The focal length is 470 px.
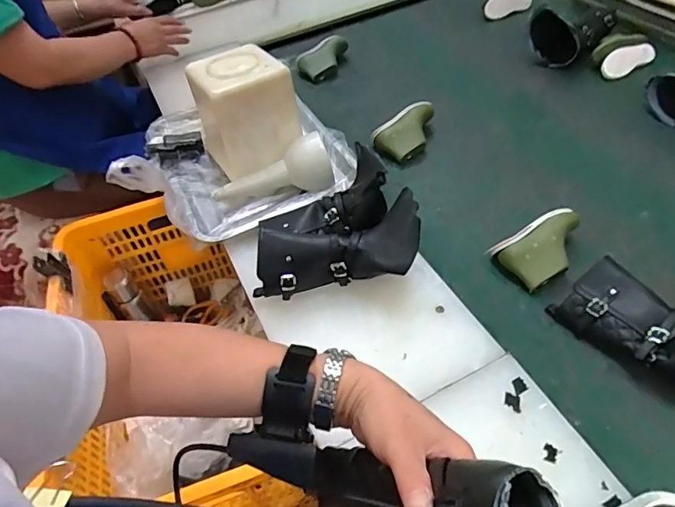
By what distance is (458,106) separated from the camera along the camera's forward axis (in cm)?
97.5

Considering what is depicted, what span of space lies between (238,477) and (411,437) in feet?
1.292

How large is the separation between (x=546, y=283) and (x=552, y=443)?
10.12 inches

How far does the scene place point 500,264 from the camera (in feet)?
2.311

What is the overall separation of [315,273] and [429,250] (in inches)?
8.31

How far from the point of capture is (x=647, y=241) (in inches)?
28.08

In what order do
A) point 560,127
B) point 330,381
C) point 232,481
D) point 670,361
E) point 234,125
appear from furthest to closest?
point 560,127 → point 234,125 → point 232,481 → point 670,361 → point 330,381

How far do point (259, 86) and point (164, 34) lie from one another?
20.74 inches

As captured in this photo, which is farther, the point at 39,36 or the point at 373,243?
the point at 39,36

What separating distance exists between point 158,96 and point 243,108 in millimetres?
526

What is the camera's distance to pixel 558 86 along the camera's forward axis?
1.008 m

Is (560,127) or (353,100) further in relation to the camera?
(353,100)

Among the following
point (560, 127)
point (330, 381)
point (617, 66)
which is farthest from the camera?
point (617, 66)

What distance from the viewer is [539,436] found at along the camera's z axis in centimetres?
49.9

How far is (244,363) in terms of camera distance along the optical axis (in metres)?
0.345

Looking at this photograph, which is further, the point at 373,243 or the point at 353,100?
the point at 353,100

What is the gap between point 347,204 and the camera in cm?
66.3

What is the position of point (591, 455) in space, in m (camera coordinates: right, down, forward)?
(0.260, 0.206, 0.480)

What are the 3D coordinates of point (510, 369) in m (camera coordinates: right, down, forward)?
(0.203, 0.136, 0.551)

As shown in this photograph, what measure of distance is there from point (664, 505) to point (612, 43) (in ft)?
3.204

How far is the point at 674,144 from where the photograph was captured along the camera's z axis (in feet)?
2.775

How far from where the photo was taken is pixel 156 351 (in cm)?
34.1

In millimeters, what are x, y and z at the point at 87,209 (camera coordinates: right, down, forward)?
(-536, -94, 1008)
